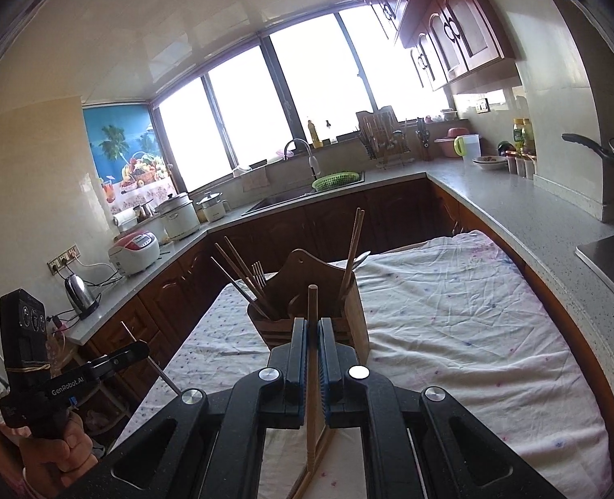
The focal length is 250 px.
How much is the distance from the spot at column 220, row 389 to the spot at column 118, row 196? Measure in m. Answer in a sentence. The distance from the spot at column 220, row 389 to the spot at column 118, row 196 is 1.95 m.
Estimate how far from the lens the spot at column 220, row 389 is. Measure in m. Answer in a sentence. The distance between the lens and the spot at column 220, row 389 is 0.37 m.
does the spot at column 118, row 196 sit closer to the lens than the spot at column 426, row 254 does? Nope
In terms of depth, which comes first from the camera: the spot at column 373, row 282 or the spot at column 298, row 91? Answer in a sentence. Of the two, the spot at column 373, row 282 and the spot at column 298, row 91, the one nearest the camera is the spot at column 373, row 282.
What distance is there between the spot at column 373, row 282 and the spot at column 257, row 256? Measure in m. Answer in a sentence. The 3D distance between the spot at column 373, row 282 and the spot at column 257, row 256 comes to 1.18 m.
